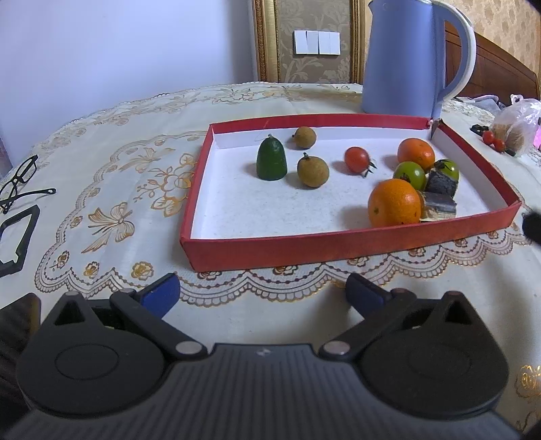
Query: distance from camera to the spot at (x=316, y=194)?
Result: 22.3 centimetres
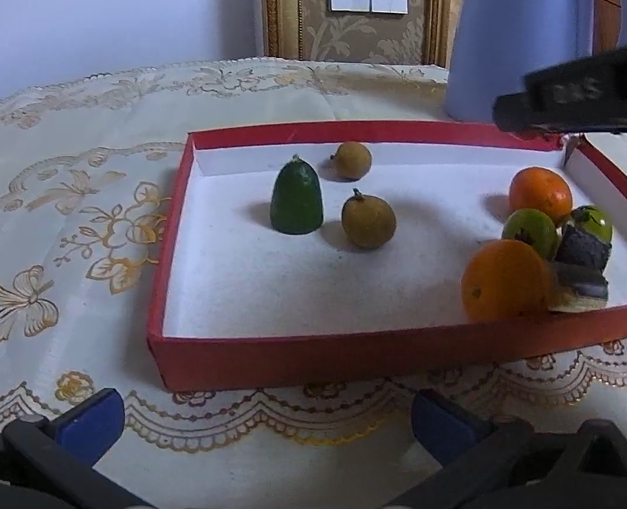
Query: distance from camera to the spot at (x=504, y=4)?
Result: 32.3 centimetres
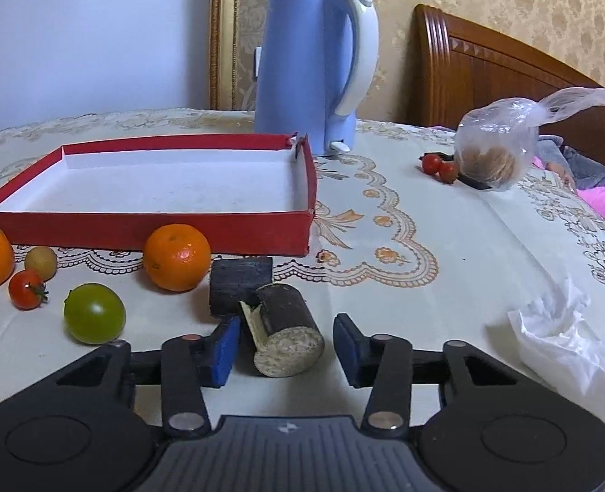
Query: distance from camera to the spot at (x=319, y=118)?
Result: 41.2 centimetres
